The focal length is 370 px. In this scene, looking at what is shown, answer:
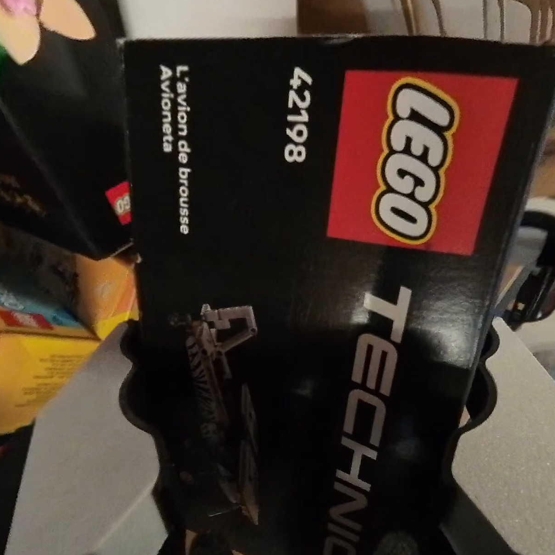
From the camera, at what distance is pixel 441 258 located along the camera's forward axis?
0.076m

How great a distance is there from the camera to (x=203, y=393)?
10.2 centimetres

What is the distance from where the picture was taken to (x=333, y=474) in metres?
0.091

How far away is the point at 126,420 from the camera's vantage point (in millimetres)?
82

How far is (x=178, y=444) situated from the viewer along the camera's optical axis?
0.356ft

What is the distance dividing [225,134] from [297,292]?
3.7cm

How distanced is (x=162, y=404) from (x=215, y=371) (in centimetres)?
2.3

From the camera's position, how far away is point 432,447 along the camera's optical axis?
0.081 metres

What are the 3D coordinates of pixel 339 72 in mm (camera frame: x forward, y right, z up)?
(79, 12, 38)

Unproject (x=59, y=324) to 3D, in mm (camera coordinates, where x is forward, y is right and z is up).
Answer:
(217, -121, -29)

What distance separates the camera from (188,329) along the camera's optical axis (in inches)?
3.94

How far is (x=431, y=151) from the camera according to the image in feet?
0.243

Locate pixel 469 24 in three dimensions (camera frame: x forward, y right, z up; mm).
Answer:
(283, 136, 173)

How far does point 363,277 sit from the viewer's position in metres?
0.082

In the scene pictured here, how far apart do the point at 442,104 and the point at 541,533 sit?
7.7cm

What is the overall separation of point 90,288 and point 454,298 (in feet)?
0.701

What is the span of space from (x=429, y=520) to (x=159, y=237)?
0.100m
